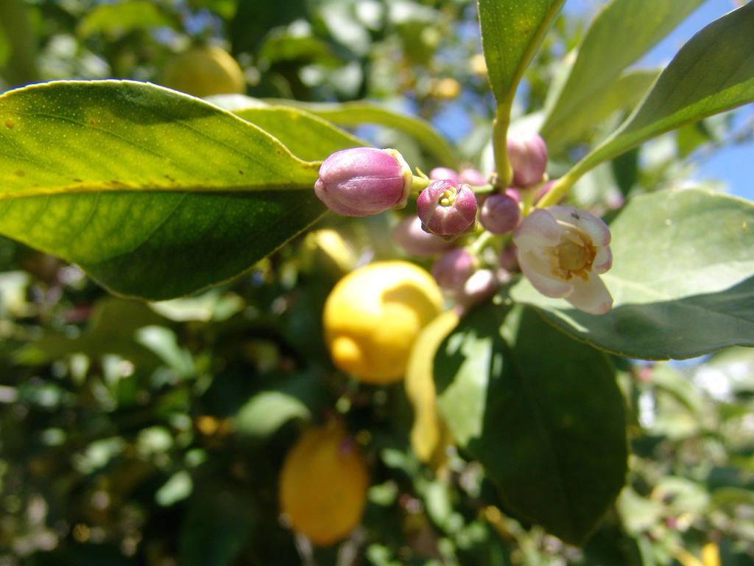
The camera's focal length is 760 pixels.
Q1. Give your best guess for how wide the white flower is.
A1. 1.7 cm

Q2. Do you know how wide the pink flower bud at x=364, y=181 is?
A2. 1.1 cm

Q3. What's the biggest dimension of the green stem at x=502, y=145?
A3. 1.6 cm

Q4. The pink flower bud at x=364, y=181 — how long is it?
A4. 1.6 cm

